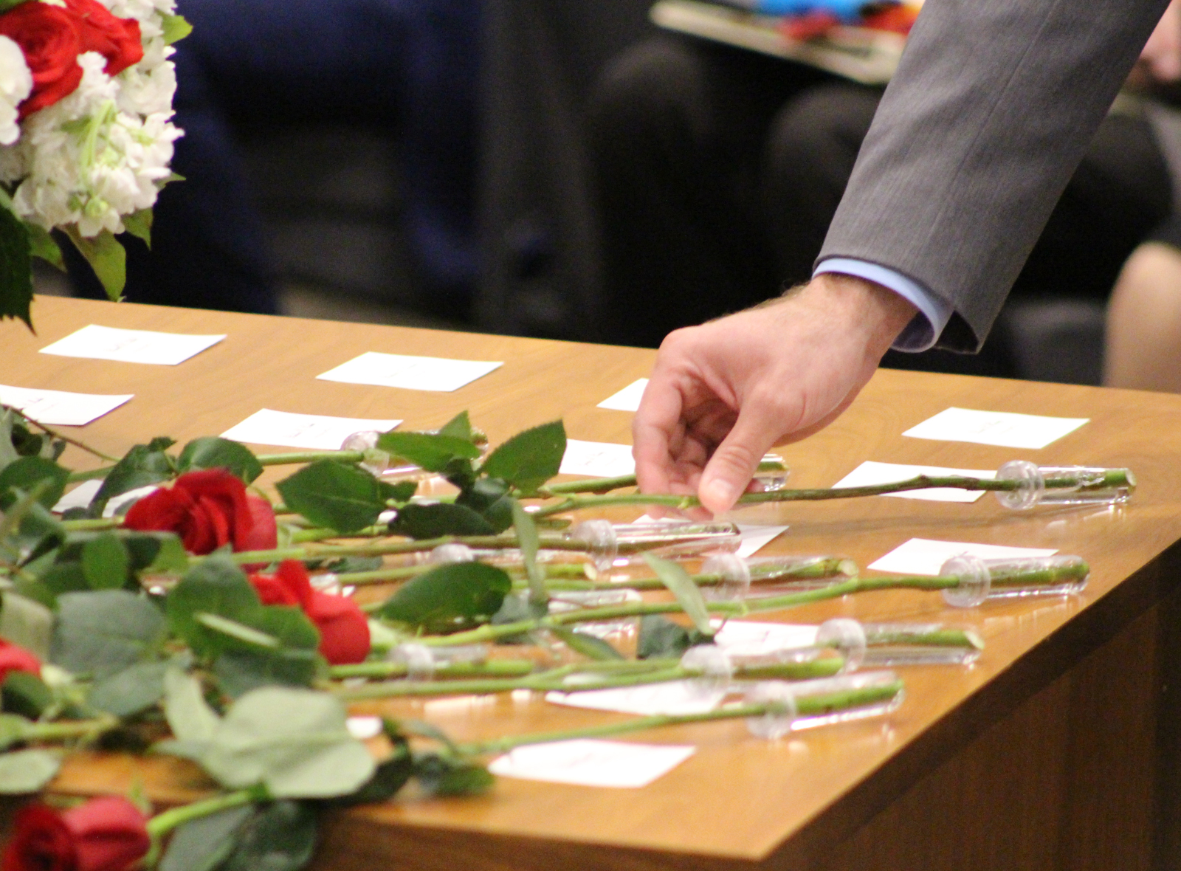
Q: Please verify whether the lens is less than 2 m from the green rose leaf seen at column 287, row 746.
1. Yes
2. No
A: 1
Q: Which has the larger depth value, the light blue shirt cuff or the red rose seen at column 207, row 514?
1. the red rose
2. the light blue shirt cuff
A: 2
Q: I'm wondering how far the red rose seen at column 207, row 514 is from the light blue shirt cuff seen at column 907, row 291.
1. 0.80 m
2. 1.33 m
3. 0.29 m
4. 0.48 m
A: 4
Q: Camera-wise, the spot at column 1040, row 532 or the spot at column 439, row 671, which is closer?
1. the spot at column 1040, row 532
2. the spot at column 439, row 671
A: 2
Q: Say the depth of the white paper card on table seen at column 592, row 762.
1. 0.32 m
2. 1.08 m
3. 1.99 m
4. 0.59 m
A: 2
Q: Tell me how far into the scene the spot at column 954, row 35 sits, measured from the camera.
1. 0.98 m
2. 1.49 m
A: 2
